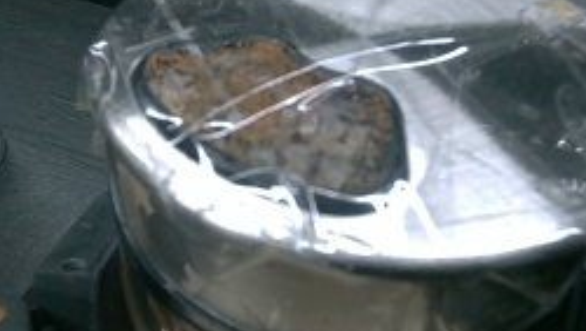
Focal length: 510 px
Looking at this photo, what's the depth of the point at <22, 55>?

Its depth is about 27.6 centimeters.

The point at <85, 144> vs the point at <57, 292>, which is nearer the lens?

That's the point at <57, 292>.

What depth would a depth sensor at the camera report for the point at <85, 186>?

Estimated at 20.9 centimeters.

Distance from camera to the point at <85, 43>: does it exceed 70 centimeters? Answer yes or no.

No

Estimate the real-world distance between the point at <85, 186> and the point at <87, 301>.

Looks like 15.3 centimeters.

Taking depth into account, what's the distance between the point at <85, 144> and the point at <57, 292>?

Just about 17.3 centimeters.

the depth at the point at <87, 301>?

It's about 6.8 centimeters away.

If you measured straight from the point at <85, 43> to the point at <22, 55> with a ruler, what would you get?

I get 3.5 centimeters.

